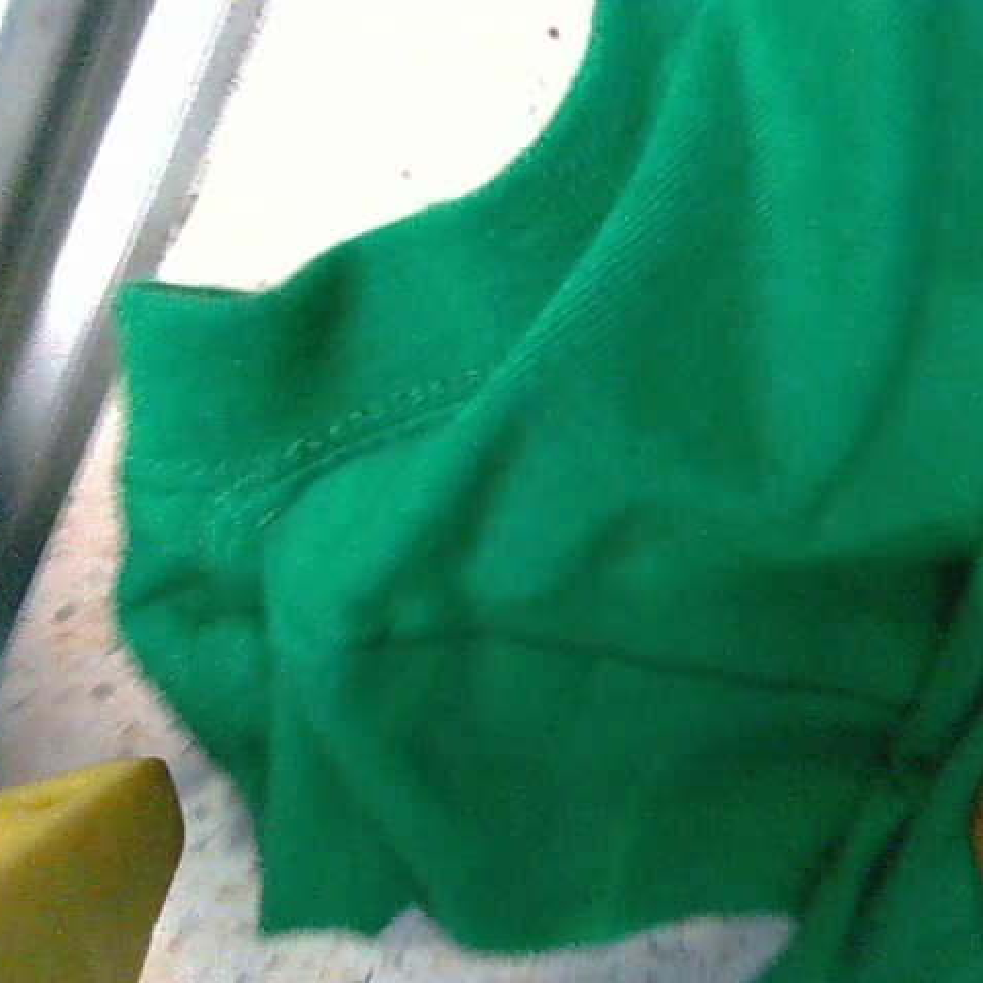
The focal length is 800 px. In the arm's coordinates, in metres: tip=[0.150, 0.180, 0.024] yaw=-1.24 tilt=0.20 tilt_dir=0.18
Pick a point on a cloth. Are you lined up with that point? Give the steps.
Cloth: at (625, 541)
Spot straight below the gripper: (572, 778)
Error right in the image ≈ 0.006 m
Error up in the image ≈ 0.032 m
Image right, in the arm's axes = (cos(yaw), sin(yaw)) = (cos(-1.24), sin(-1.24)) = (0.325, -0.946)
Image up, in the arm's axes = (-sin(yaw), cos(yaw)) = (0.946, 0.325)
Move = error right · image right + error up · image up = 0.006 · (0.325, -0.946) + 0.032 · (0.946, 0.325) = (0.032, 0.005) m
Target = tip + move = (0.150, 0.180) + (0.032, 0.005) = (0.182, 0.185) m
Length of the move = √(0.032² + 0.005²) = 0.032 m
Lined up (within 0.02 m)? 0.032 ≥ 0.02, so no
